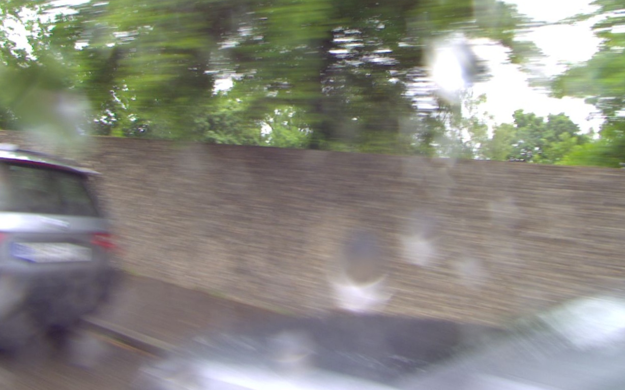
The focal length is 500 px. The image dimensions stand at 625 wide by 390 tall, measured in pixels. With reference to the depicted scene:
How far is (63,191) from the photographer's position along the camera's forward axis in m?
3.97

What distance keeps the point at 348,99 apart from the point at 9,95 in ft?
28.4

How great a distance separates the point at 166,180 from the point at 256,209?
1860 millimetres

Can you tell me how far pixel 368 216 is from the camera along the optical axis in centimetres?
620

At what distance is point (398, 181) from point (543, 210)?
1616mm

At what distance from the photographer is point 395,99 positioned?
8519 millimetres

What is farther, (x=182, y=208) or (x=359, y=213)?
(x=182, y=208)

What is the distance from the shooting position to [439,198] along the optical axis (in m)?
5.82

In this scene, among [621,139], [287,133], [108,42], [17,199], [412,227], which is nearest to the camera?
[17,199]

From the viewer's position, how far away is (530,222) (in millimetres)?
5351

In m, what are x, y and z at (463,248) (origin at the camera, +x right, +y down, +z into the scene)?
(1.67, 0.57, 5.61)

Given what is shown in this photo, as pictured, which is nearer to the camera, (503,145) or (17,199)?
(17,199)

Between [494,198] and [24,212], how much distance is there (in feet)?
14.9

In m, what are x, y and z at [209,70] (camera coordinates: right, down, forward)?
(-1.22, -1.42, 5.95)

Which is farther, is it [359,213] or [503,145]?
[503,145]

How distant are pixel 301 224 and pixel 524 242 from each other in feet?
8.88

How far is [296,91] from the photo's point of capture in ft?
15.2

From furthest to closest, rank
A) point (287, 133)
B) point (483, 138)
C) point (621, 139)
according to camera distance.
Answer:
point (287, 133) > point (483, 138) > point (621, 139)

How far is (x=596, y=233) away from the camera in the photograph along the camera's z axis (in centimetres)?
504

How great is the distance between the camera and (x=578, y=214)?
511 centimetres

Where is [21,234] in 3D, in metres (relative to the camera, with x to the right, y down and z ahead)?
(-2.10, 0.28, 3.57)

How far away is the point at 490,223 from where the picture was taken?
5482 millimetres

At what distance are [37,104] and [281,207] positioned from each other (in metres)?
9.04
